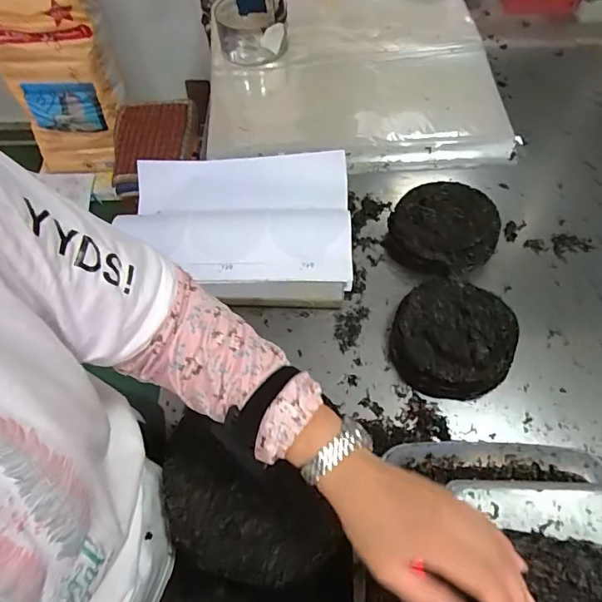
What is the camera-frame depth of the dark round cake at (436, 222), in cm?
97.7
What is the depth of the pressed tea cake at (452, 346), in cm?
85.0
